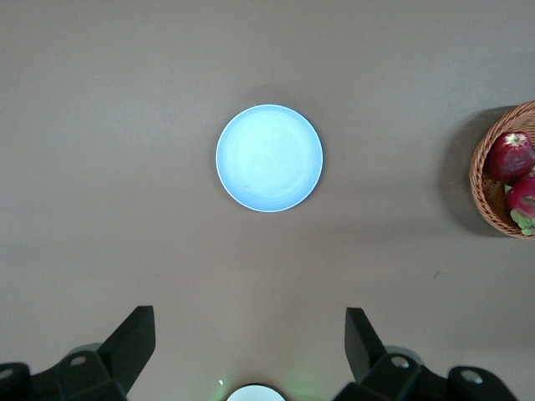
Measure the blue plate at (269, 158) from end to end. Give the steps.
Physical size ~ 20.1 cm
Edge pixels: (269, 104), (269, 212)
Size in pixels = 212 - 104 = 108 px
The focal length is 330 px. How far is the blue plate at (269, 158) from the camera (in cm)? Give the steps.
Distance = focal length * physical size / size in pixels = 330 * 20.1 / 108 = 61.4 cm
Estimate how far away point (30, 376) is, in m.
0.10
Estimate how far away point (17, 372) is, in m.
0.10
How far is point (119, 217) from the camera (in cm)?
66.0
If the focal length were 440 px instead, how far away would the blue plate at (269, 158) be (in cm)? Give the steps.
Distance = focal length * physical size / size in pixels = 440 * 20.1 / 108 = 81.9 cm
